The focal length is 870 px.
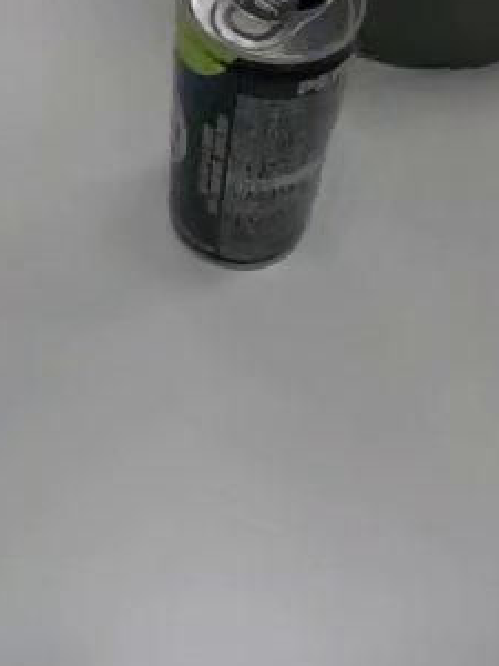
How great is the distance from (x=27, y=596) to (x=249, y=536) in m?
0.066

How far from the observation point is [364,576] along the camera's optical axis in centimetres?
26.4

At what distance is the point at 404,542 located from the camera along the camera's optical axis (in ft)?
0.885

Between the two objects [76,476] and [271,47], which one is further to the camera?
[76,476]

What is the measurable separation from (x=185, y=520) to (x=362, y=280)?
0.106m

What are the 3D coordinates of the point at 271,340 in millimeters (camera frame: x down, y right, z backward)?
(2, 8, -297)

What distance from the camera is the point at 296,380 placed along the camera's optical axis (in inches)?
11.48

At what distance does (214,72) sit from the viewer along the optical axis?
0.233 m

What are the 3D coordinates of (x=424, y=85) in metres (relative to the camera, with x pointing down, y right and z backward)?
(-0.104, 0.074, -0.359)

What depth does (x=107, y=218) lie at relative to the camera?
31.4cm

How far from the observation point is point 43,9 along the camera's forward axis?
14.16 inches

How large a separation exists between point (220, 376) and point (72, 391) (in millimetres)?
48

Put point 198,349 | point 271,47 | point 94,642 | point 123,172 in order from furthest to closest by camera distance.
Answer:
point 123,172, point 198,349, point 94,642, point 271,47

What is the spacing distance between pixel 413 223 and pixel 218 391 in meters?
0.101

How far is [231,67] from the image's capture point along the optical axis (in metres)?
0.228

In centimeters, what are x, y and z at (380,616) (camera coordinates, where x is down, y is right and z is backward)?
(8.2, 3.8, -25.9)

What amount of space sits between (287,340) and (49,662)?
0.122 meters

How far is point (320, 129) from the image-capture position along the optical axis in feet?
0.836

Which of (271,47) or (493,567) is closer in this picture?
(271,47)

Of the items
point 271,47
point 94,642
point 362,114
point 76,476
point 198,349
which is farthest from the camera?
point 362,114

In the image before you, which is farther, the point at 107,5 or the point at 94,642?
the point at 107,5

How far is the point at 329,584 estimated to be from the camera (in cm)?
26.2

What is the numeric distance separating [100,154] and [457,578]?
19.5 centimetres
